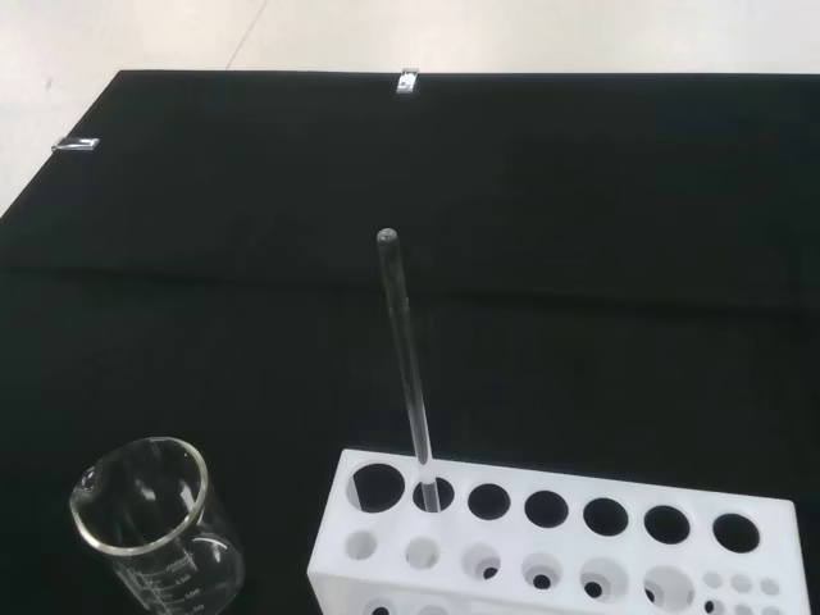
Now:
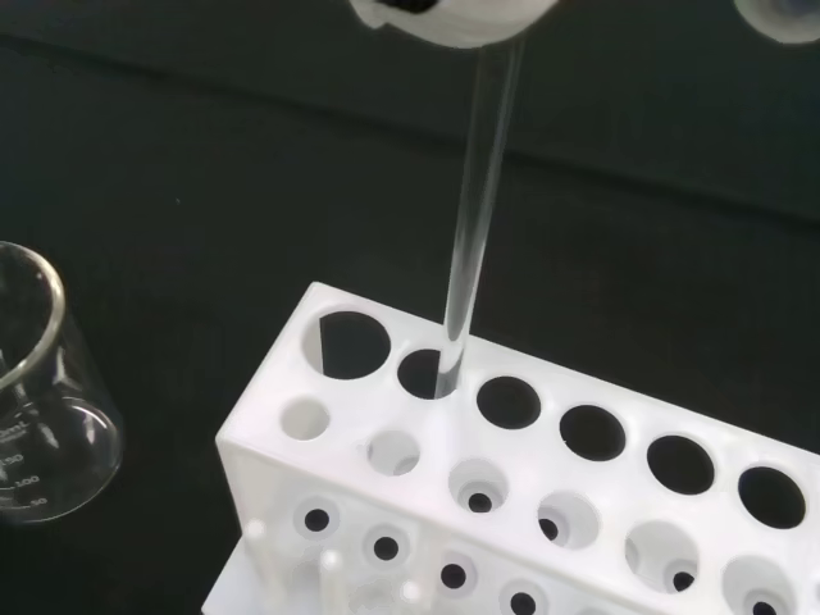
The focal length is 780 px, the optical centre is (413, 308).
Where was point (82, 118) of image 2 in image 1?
[167, 324]
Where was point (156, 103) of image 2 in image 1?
[218, 302]
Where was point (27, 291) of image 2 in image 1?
[176, 463]
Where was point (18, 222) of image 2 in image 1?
[139, 411]
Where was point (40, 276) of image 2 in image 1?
[186, 454]
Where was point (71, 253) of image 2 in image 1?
[180, 427]
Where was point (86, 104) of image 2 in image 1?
[168, 313]
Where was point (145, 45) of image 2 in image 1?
[201, 258]
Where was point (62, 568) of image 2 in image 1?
out of view
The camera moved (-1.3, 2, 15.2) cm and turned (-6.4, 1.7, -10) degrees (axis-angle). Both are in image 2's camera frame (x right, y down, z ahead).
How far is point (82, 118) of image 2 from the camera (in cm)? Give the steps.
Match in image 1: (167, 324)
Lens distortion: small
With the camera's turn undone = (167, 324) rotated by (6.4, -1.7, 10) degrees = (148, 191)
Shift in y = 191 - 118 = 73 px
Pixels from centre = 191 - 308 = -117 px
Depth = (focal length · move down - pixels from centre · move ahead) / shift = (780 · 2 - (-117) · 15.2) / 73 = (1560 - (-1778.4)) / 73 = 3338.4 / 73 = 45.7 cm
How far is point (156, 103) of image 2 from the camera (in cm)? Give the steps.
Match in image 1: (218, 302)
Lens distortion: small
With the camera's turn undone = (218, 302) rotated by (6.4, -1.7, 10) degrees = (203, 178)
Shift in y = 178 - 103 = 75 px
Pixels from centre = 178 - 308 = -130 px
Depth = (focal length · move down - pixels from centre · move ahead) / shift = (780 · 2 - (-130) · 15.2) / 75 = (1560 - (-1976)) / 75 = 3536 / 75 = 47.1 cm
